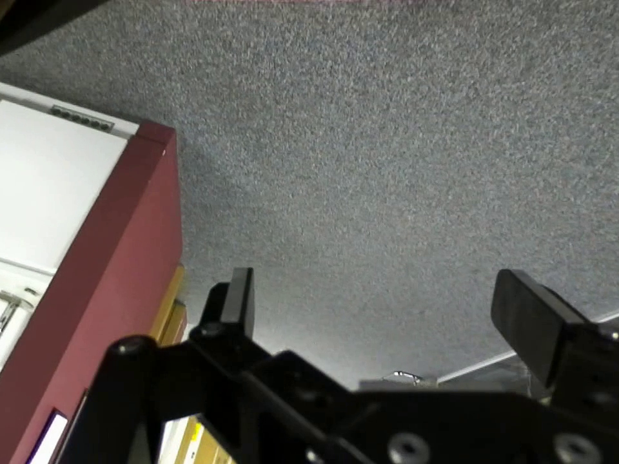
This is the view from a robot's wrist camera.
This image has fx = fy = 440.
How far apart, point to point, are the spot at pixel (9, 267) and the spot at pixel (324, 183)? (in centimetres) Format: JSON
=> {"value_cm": 143.2}
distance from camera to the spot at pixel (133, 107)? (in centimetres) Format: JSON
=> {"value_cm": 206.3}
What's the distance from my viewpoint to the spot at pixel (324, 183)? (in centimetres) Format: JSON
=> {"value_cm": 225.1}
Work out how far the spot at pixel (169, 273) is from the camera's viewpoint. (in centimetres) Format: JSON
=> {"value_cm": 294.7}
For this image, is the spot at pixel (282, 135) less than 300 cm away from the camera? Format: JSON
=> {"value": true}
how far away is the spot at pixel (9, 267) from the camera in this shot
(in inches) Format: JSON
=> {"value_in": 66.2}
